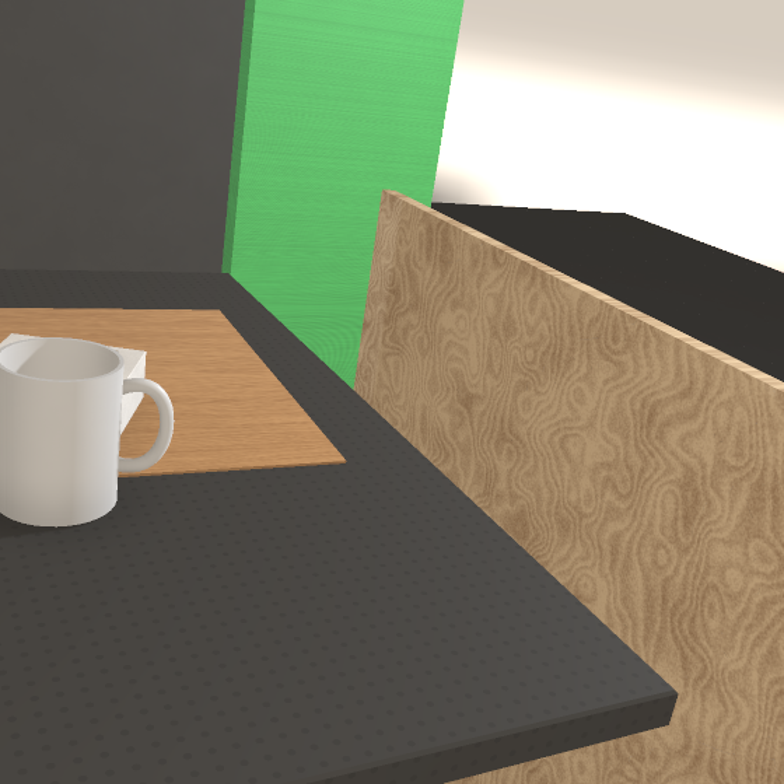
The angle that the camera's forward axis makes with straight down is 69 degrees.
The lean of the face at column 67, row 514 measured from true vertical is 0 degrees.
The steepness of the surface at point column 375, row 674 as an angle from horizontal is 0 degrees.
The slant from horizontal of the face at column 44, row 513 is 90 degrees.
